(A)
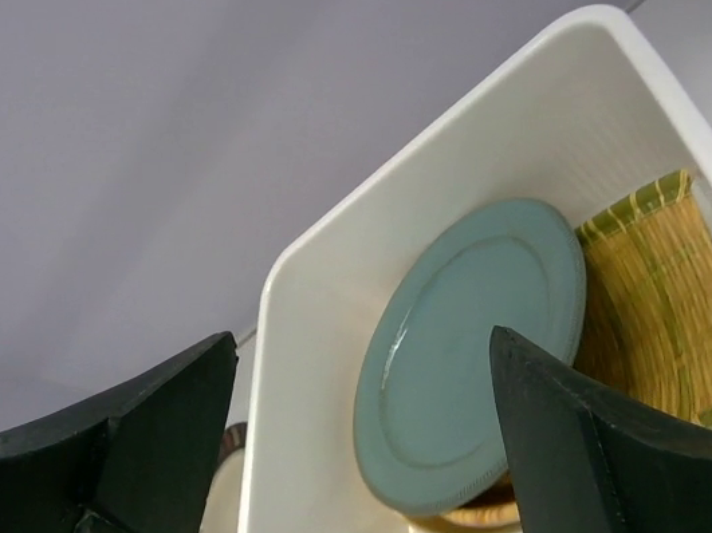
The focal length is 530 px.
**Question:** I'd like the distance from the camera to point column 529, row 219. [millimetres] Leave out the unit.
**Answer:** 341

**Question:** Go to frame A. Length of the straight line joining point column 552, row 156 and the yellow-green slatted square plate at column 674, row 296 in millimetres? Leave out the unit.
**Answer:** 130

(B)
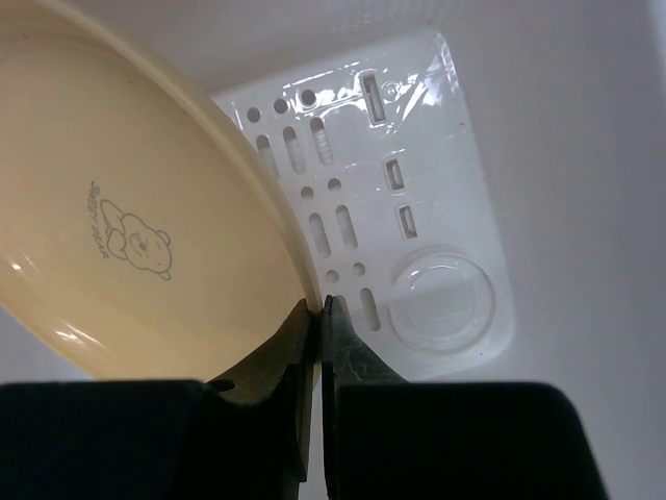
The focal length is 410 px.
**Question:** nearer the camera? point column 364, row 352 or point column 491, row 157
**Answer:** point column 364, row 352

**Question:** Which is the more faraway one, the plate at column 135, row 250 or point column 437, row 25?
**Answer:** point column 437, row 25

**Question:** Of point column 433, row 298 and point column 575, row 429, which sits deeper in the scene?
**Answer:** point column 433, row 298

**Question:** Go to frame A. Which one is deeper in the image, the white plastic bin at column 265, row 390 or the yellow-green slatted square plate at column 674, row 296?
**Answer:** white plastic bin

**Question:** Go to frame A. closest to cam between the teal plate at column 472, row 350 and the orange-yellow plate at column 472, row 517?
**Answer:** orange-yellow plate

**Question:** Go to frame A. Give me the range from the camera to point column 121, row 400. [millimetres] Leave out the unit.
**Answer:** 95

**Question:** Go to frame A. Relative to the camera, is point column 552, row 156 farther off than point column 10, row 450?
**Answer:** Yes.

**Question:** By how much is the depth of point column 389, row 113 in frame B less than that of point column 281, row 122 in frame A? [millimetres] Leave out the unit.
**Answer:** 346

